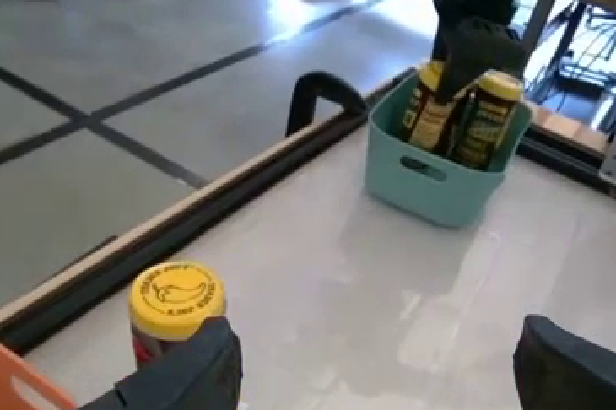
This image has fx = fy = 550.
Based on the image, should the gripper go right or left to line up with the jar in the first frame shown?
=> left
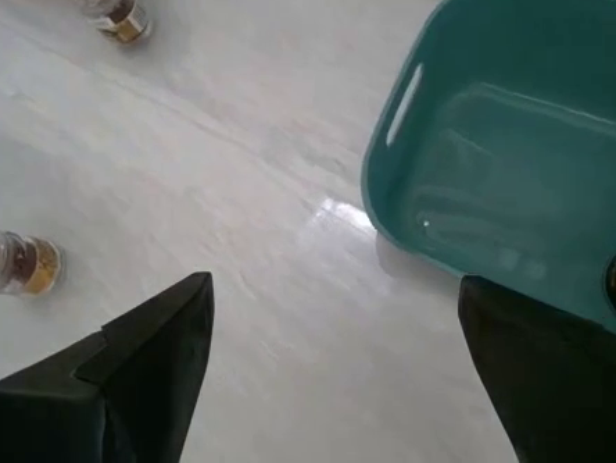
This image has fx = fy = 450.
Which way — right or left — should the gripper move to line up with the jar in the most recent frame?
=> left
